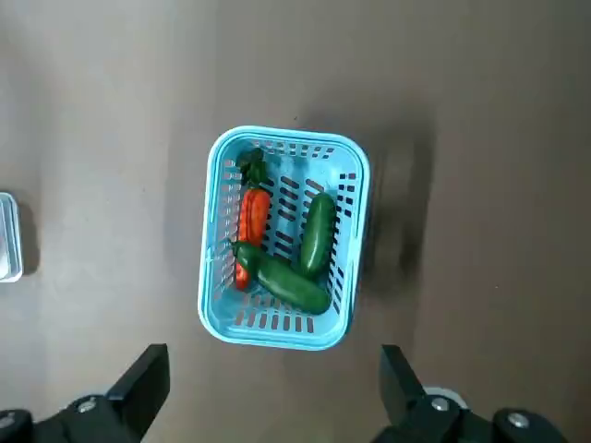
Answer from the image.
the shopping basket at (x=277, y=236) camera distance	59.8 cm
